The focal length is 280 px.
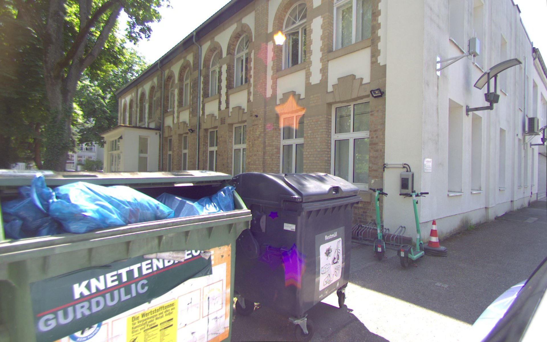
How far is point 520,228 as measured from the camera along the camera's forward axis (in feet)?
26.5

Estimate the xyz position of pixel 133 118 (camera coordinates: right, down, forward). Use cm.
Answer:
(-1030, -359, 2133)

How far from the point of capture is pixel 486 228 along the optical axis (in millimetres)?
8001

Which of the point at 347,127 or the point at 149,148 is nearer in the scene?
the point at 347,127

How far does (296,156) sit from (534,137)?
52.2ft

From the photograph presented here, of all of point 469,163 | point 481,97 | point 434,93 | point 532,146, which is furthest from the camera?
point 532,146

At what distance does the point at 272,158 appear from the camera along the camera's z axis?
9463 millimetres

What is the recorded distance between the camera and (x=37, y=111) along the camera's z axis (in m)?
11.6

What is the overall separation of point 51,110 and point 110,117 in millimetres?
29104

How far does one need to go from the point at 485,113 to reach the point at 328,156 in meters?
5.52

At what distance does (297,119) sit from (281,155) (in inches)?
50.0

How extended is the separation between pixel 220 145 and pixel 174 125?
5082mm

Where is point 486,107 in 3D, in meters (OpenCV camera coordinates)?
(5.75, -1.54, 7.51)

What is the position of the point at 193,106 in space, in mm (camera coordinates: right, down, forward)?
(-3717, -2846, 13684)

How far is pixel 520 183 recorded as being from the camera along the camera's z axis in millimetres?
12627

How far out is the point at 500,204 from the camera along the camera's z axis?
10.5 metres

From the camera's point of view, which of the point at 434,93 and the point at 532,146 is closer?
the point at 434,93

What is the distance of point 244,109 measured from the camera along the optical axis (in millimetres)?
10744

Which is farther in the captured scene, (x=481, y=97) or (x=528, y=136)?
(x=528, y=136)

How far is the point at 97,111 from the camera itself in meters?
28.5

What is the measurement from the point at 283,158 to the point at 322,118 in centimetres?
214

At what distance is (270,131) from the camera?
9.51m

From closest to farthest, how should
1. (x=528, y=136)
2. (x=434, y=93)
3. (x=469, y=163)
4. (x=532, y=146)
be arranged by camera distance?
(x=434, y=93), (x=469, y=163), (x=528, y=136), (x=532, y=146)
